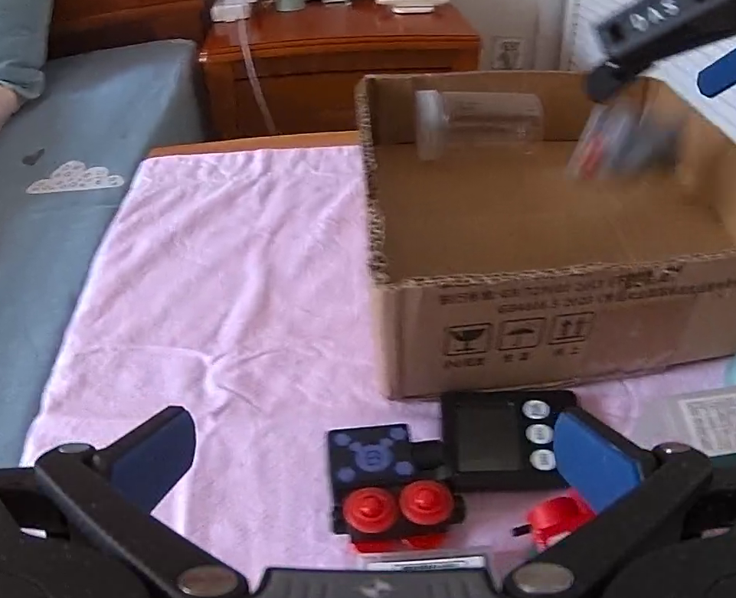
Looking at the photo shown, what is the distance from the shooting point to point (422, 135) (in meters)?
0.401

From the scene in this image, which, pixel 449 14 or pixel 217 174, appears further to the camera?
pixel 449 14

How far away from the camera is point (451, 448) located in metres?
0.248

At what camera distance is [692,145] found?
14.54 inches

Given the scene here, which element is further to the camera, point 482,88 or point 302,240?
point 482,88

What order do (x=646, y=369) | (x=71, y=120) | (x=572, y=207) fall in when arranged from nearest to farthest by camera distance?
(x=646, y=369)
(x=572, y=207)
(x=71, y=120)

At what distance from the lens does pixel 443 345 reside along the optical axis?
248 mm

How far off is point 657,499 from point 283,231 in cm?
33.0

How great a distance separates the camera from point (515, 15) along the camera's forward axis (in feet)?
4.080

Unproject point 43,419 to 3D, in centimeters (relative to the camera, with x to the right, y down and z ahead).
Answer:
(-17.4, 6.6, 26.5)

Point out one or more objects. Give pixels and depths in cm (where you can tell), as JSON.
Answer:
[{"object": "cardboard box", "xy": [597, 315], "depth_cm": 24.3}, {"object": "black timer", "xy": [502, 442], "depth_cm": 24.9}, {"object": "clear plastic jar", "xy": [479, 122]}]

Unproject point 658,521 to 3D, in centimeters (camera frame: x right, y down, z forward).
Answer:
(4.1, 3.2, 7.0)

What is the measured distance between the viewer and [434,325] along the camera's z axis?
0.781 feet

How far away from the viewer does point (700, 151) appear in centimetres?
35.9

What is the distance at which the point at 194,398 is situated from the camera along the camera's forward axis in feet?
0.917

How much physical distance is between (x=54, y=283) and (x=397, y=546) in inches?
16.29

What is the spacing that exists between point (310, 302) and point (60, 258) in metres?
0.320

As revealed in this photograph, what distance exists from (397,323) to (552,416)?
0.090m
